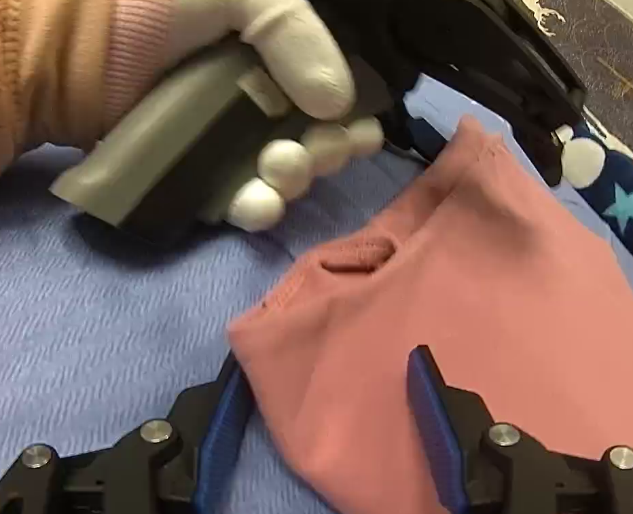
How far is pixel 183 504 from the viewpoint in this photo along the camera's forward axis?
63 mm

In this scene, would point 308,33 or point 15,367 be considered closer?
point 15,367

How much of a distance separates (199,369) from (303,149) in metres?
0.073

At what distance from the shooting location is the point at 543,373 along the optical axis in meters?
0.145

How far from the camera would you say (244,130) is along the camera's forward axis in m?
0.120

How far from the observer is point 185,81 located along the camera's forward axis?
0.355 ft

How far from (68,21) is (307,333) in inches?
4.44

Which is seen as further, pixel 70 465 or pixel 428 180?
pixel 428 180

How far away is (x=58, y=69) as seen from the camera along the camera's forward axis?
93mm

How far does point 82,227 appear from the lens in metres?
0.118

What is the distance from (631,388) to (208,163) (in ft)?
0.759

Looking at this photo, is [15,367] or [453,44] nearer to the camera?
[15,367]

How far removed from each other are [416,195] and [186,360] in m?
0.121

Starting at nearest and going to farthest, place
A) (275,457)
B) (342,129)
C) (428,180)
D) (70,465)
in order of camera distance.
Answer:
(70,465)
(275,457)
(342,129)
(428,180)

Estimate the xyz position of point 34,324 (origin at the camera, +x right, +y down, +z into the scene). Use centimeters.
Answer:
(-7.4, 1.8, 9.1)

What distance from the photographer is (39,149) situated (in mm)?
132

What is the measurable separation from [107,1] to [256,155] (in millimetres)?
67

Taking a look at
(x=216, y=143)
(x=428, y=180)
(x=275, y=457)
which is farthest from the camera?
(x=428, y=180)

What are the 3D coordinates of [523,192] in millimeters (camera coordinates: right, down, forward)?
(128, -39, 233)

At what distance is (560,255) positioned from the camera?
0.209 meters

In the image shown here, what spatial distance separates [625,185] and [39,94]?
1.649 feet

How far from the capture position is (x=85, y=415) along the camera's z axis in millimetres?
82

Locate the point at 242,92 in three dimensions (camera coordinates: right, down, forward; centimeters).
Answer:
(-2.2, -4.9, 11.6)
